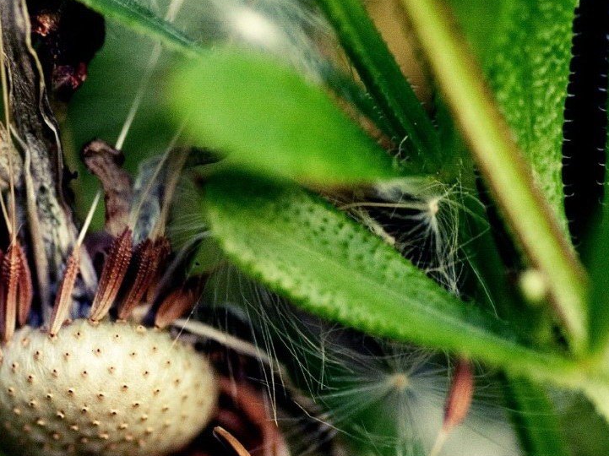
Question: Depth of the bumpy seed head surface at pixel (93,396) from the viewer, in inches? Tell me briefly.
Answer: 2.9 inches.

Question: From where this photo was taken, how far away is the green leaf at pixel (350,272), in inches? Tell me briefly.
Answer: I'd estimate 2.5 inches.

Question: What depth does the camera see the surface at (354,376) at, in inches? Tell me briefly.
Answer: Depth: 3.0 inches.

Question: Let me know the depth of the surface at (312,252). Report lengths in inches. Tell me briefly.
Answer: The depth is 2.5 inches.

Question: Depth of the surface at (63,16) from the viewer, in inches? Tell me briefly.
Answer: Somewhere near 2.8 inches.

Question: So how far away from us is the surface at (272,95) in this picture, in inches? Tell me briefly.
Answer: It's 2.4 inches away.

